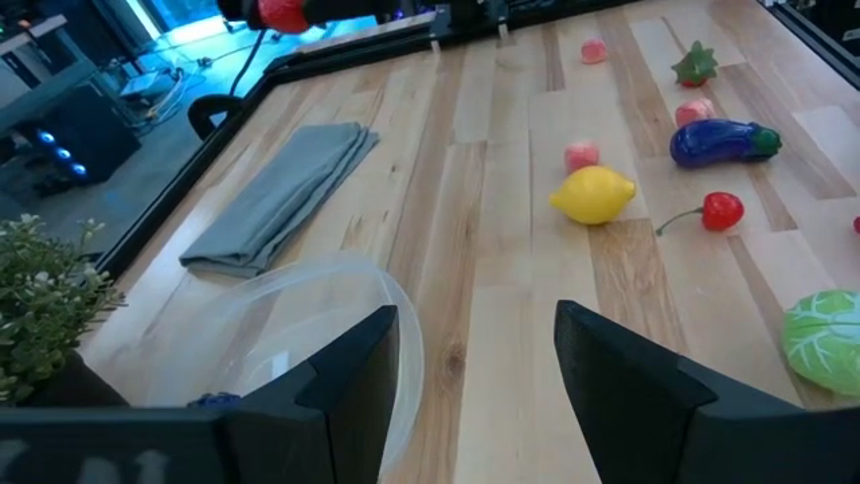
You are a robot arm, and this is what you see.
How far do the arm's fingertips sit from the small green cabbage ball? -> about 20.6 cm
